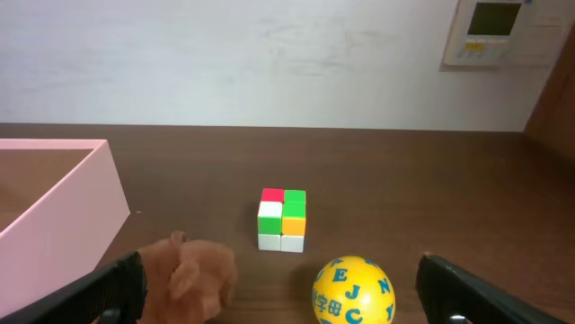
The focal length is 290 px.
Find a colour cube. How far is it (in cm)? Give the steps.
Position in the image: (282, 219)
Edges: (279, 250), (283, 190)
Size in pixels = √((283 − 279)² + (250 − 190)²) = 60 px
Actual size ≈ 6.5 cm
Depth = focal length × actual size ÷ size in pixels = 290 × 6.5 ÷ 60 = 31.4 cm
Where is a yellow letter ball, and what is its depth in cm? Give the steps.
Position in the image: (354, 290)
Edges: (313, 290), (393, 290)
Size in pixels = 393 − 313 = 80 px
Actual size ≈ 6.1 cm
Depth = focal length × actual size ÷ size in pixels = 290 × 6.1 ÷ 80 = 22.1 cm
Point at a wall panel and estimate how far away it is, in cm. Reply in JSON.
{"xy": [500, 32], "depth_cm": 50.6}
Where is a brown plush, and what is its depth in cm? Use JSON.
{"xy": [194, 279], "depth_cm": 21.2}
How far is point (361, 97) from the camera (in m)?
0.583
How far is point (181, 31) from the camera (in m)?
0.528
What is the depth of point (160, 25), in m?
0.523
